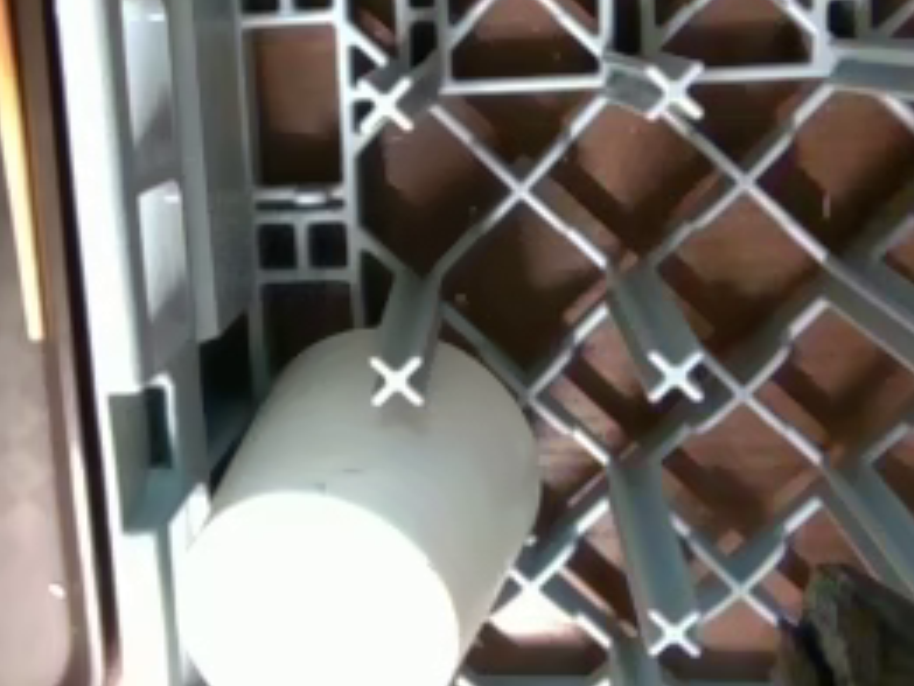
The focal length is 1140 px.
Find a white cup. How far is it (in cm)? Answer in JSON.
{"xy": [351, 554], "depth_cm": 22.7}
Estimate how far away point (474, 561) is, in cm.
24.2
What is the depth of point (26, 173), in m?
0.32
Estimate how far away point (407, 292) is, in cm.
28.0
